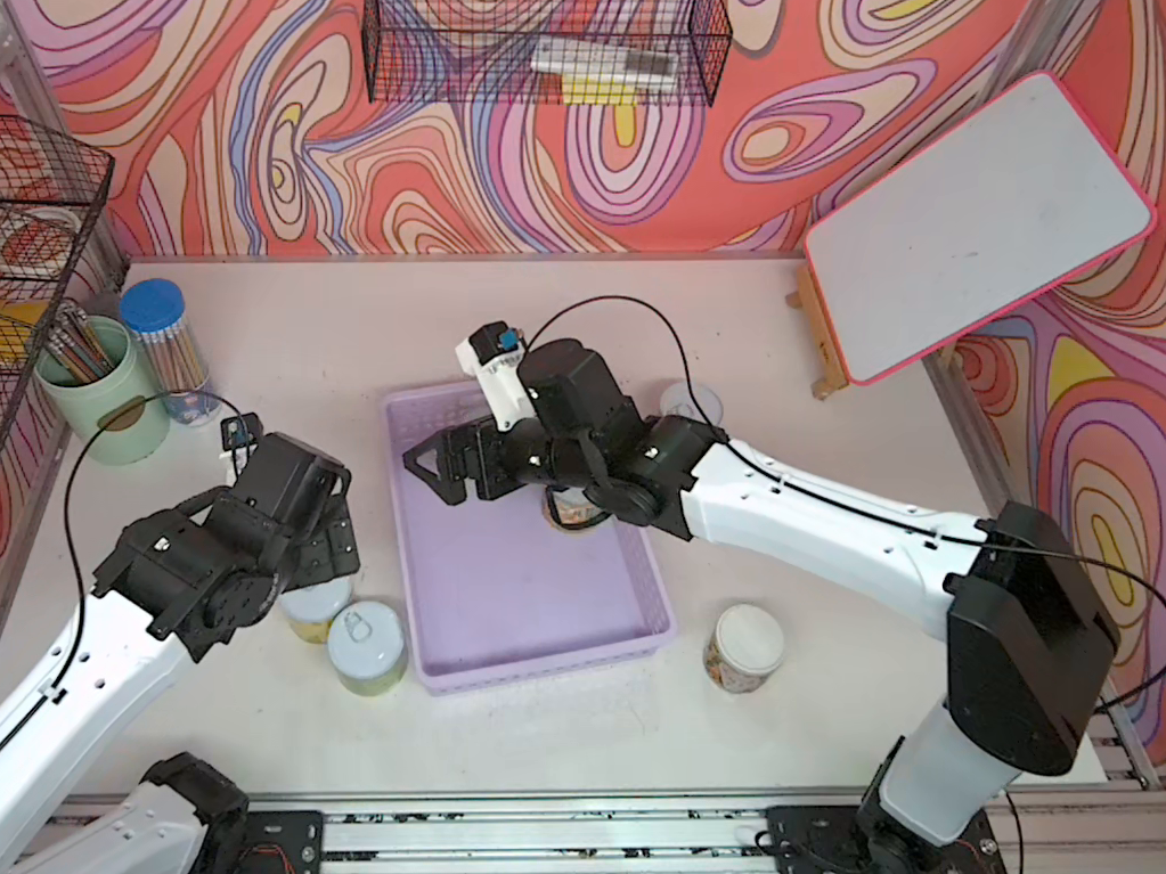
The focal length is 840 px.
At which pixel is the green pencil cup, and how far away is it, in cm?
(92, 373), 93.9 cm
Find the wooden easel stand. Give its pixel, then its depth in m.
(836, 375), 1.035 m
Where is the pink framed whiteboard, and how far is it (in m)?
(903, 268), 1.103 m
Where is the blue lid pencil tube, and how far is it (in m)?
(153, 308), 0.908 m
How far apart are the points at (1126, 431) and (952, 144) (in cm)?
40.5
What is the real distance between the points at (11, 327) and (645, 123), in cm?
78.1
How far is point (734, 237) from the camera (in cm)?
125.2
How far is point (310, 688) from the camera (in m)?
0.852
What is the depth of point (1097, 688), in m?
0.469
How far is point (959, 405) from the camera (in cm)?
110.3
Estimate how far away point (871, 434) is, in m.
1.019
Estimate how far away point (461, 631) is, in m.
0.874
